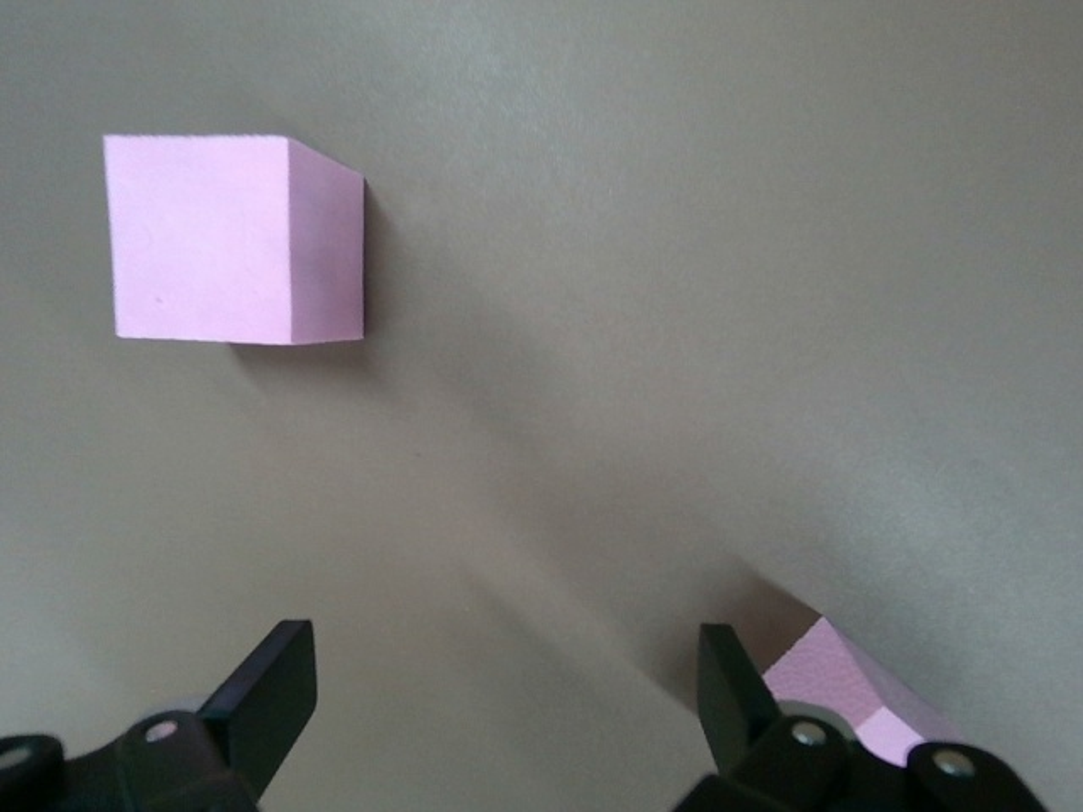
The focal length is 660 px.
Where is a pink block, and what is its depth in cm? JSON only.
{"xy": [239, 229], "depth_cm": 19.5}
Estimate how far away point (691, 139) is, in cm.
23.4
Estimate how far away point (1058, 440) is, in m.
0.236
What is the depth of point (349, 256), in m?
0.235
